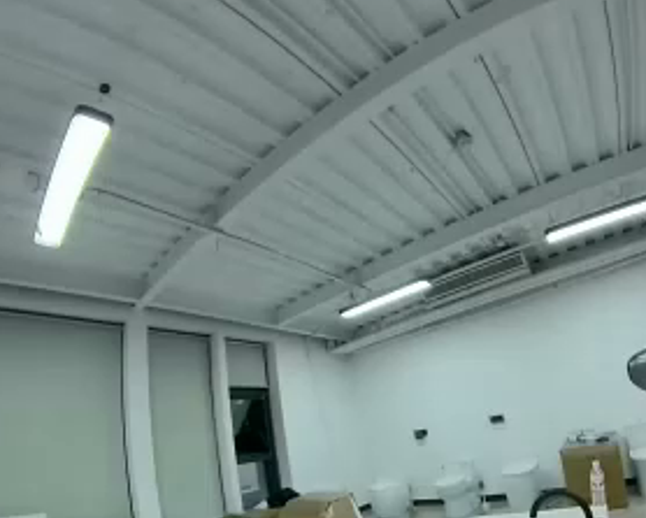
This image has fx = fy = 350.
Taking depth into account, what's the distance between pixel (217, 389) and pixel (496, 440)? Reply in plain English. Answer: The direct distance between pixel (217, 389) and pixel (496, 440) works out to 345.1 cm.
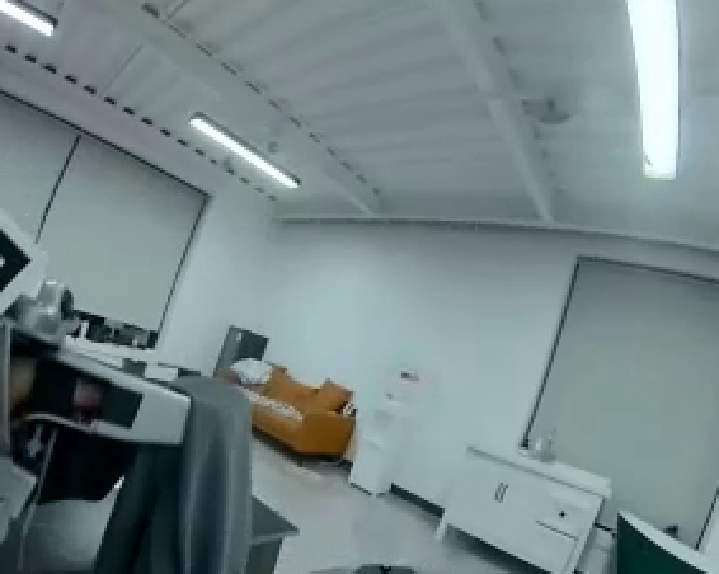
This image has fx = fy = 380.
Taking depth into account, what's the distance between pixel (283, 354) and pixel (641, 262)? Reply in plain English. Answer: The direct distance between pixel (283, 354) and pixel (641, 262) works out to 397.2 cm.
